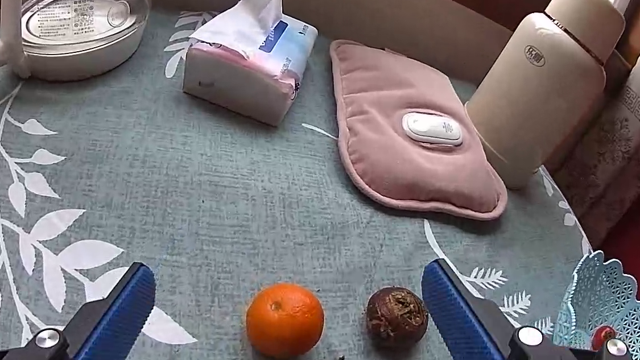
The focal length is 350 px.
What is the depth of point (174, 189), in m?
0.219
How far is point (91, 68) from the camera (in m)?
0.265
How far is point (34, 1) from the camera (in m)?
0.231
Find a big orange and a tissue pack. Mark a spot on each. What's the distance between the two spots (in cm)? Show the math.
Big orange: pixel (284, 321), depth ≈ 15.5 cm
Tissue pack: pixel (258, 84), depth ≈ 27.1 cm
Offset across the image ≈ 13.9 cm
Depth offset = 27.1 − 15.5 = 11.6 cm
Distance = √(offset across the image² + depth offset²) = √(13.9² + 11.6²) = 18.1 cm
